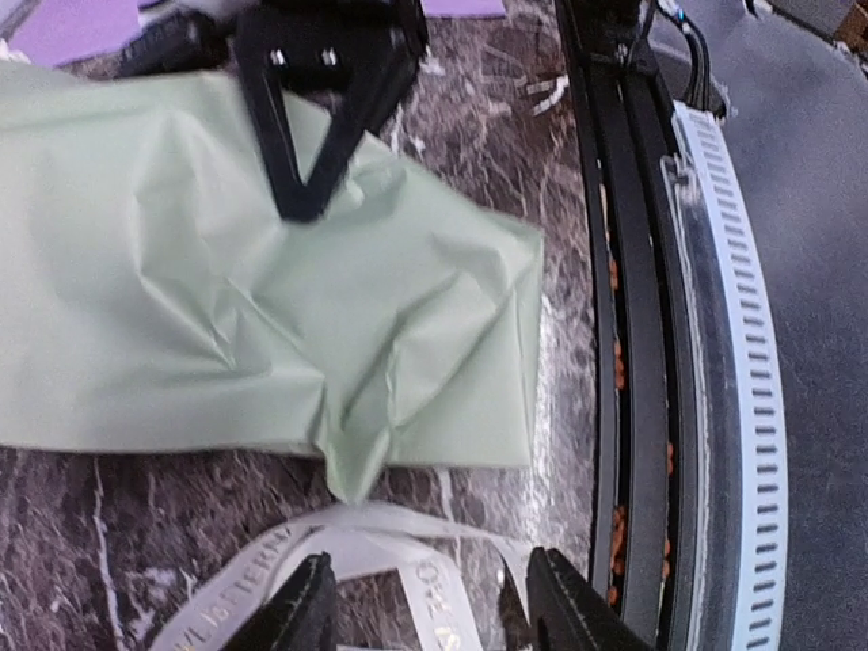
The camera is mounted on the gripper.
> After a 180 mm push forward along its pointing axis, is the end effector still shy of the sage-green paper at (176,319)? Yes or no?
no
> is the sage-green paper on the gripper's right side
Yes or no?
no
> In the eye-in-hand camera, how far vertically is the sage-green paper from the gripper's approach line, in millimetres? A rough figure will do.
Offset is 29 mm up.
